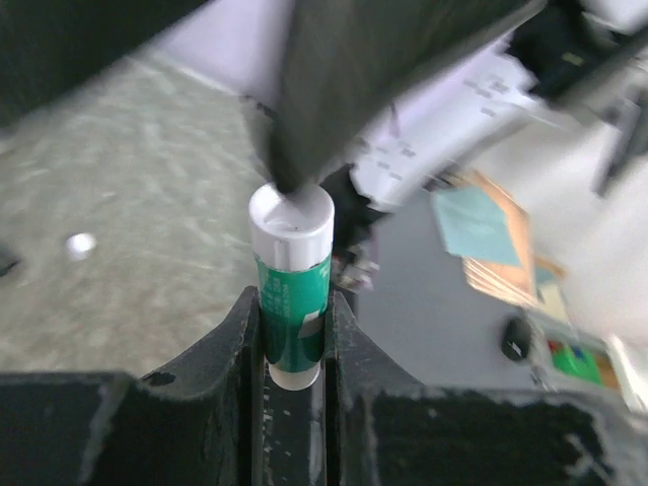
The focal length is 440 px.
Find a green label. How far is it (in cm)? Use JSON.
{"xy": [293, 291], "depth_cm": 10.6}
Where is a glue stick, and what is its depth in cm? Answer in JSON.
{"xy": [291, 220], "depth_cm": 9.6}
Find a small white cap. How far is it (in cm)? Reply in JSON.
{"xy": [293, 380], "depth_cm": 13.1}
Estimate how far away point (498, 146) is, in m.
1.062
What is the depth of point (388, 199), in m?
0.479
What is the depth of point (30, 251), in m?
0.418
